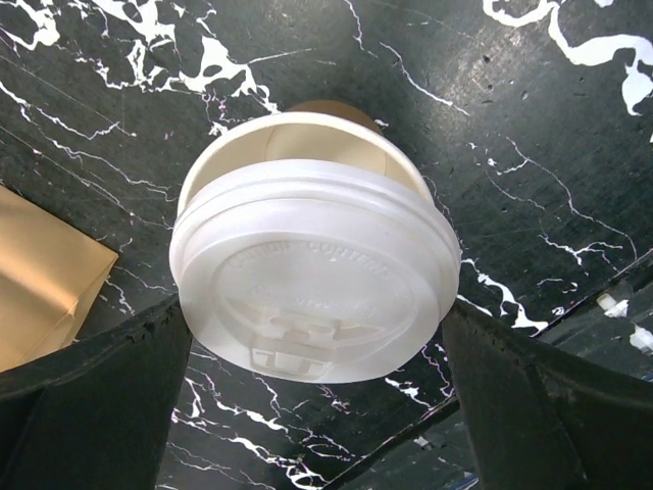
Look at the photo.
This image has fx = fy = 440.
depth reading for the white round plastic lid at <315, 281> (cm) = 11.5
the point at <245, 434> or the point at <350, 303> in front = point at <350, 303>
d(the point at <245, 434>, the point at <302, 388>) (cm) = 7.2
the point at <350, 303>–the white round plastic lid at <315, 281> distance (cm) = 1.3
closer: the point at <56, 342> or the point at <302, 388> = point at <56, 342>
